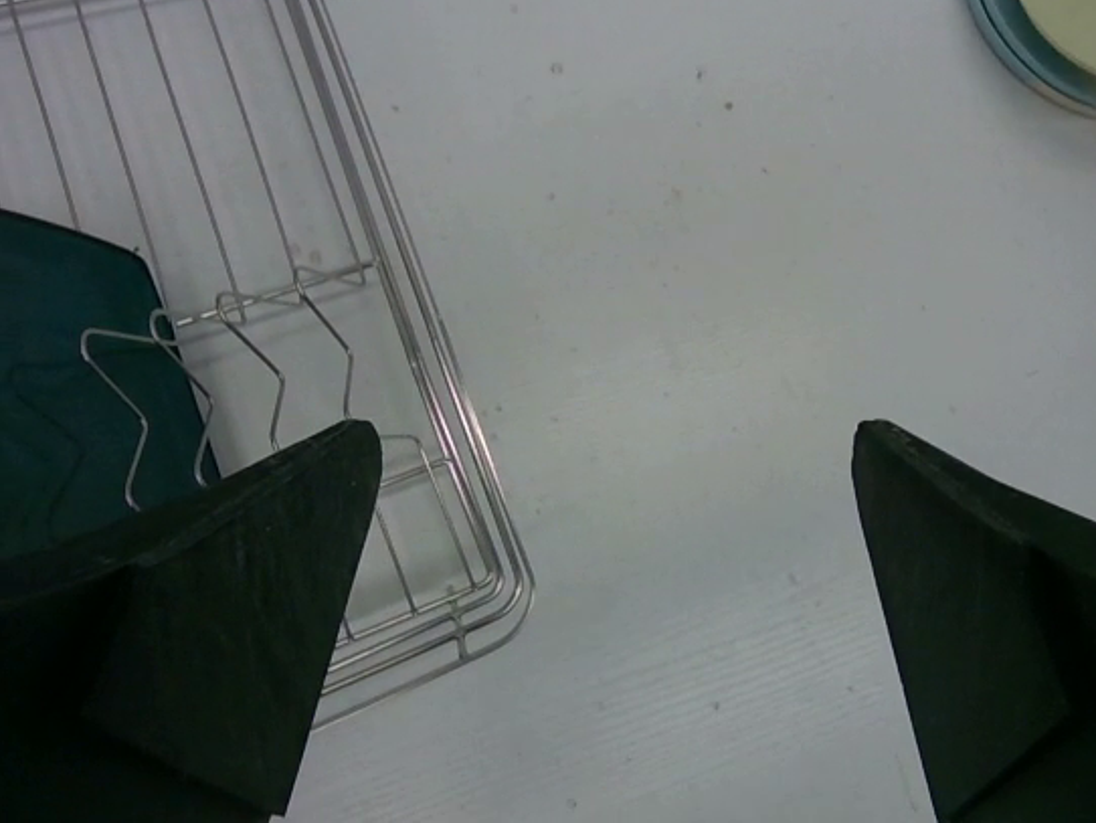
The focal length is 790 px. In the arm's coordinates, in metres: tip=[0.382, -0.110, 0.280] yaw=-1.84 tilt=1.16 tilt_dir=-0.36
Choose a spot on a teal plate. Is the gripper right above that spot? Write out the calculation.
Teal plate: pixel (53, 358)
Where the gripper would land: (528, 518)
Gap right in the picture ≈ -0.198 m
Gap up in the picture ≈ 0.057 m
Picture right, in the arm's axes = (cos(yaw), sin(yaw)) = (cos(-1.84), sin(-1.84)) = (-0.266, -0.964)
Picture up, in the arm's axes = (-sin(yaw), cos(yaw)) = (0.964, -0.266)
Move = gap right · picture right + gap up · picture up = -0.198 · (-0.266, -0.964) + 0.057 · (0.964, -0.266) = (0.108, 0.176) m
Goal = tip + move = (0.382, -0.110) + (0.108, 0.176) = (0.490, 0.066) m
Distance to move = √(0.108² + 0.176²) = 0.206 m
Lined up (within 0.02 m)? 0.206 ≥ 0.02, so no
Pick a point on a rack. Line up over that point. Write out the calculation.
Rack: pixel (377, 237)
Where the gripper would land: (528, 518)
Gap right in the picture ≈ -0.087 m
Gap up in the picture ≈ 0.148 m
Picture right, in the arm's axes = (cos(yaw), sin(yaw)) = (cos(-1.84), sin(-1.84)) = (-0.266, -0.964)
Picture up, in the arm's axes = (-sin(yaw), cos(yaw)) = (0.964, -0.266)
Move = gap right · picture right + gap up · picture up = -0.087 · (-0.266, -0.964) + 0.148 · (0.964, -0.266) = (0.166, 0.044) m
Goal = tip + move = (0.382, -0.110) + (0.166, 0.044) = (0.548, -0.066) m
Distance to move = √(0.166² + 0.044²) = 0.172 m
Lined up already (within 0.02 m)? 0.172 ≥ 0.02, so no
